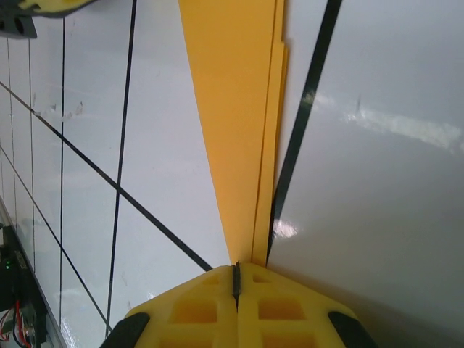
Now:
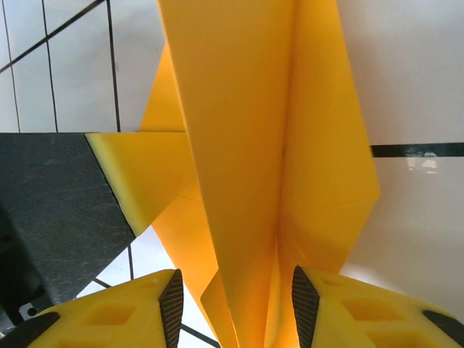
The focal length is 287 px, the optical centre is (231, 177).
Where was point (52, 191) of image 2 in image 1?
out of view
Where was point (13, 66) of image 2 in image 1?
out of view
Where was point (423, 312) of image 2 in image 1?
on the gripper
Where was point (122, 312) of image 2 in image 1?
on the gripper
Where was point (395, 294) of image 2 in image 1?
on the gripper
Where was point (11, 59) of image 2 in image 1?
out of view
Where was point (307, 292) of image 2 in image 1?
on the gripper
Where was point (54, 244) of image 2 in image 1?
out of view
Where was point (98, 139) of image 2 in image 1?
moved
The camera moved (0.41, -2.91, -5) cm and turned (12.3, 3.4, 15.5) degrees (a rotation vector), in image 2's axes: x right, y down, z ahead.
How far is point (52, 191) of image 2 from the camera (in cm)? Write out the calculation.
Match in image 1: out of view, so can't triangulate
Depth ≈ 8.5 cm
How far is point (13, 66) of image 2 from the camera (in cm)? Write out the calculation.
Match in image 1: out of view, so can't triangulate
Depth ≈ 29.7 cm
